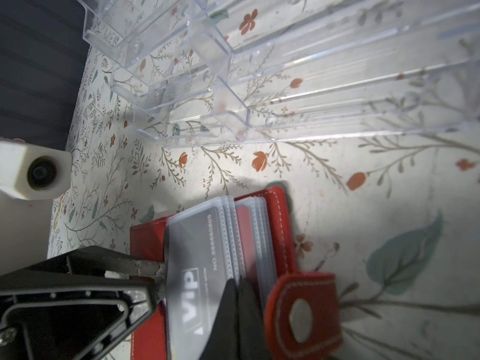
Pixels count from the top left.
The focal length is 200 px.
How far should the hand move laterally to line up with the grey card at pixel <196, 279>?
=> Approximately 2.4 centimetres left.
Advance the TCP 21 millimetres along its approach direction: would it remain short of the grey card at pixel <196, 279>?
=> No
